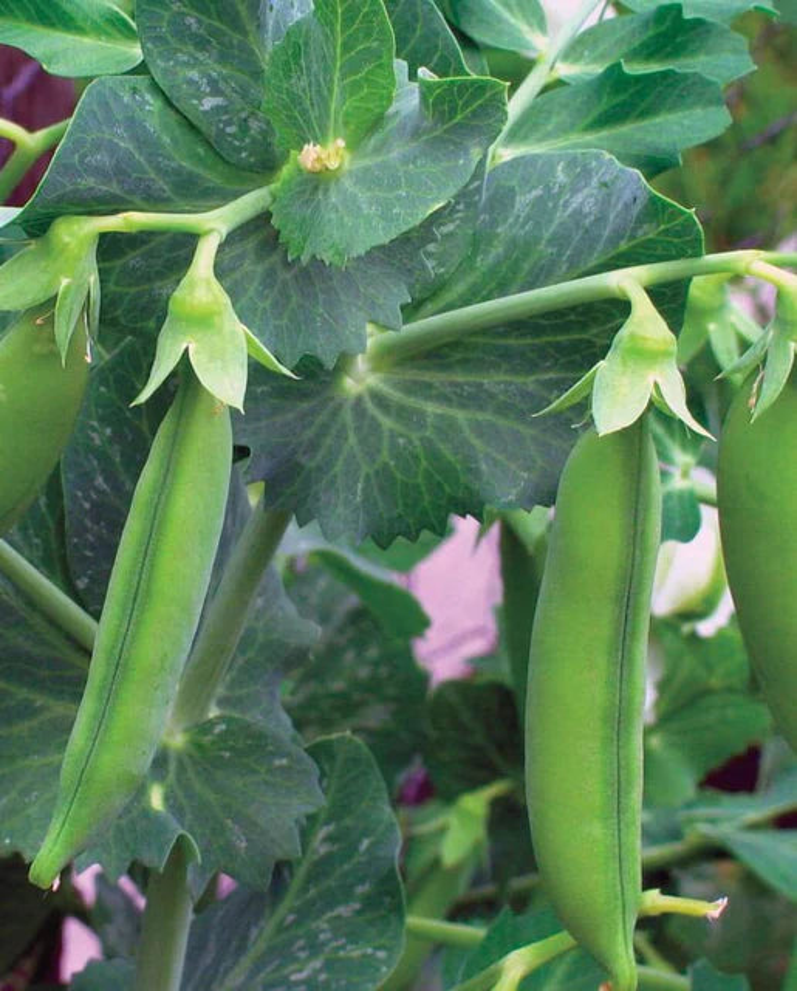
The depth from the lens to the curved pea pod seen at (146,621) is 10.6 in.
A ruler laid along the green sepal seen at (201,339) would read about 0.7 in.
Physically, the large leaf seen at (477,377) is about 3.0 in in length.
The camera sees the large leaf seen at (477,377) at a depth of 13.0 in.
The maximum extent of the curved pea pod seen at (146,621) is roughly 2.7 in.
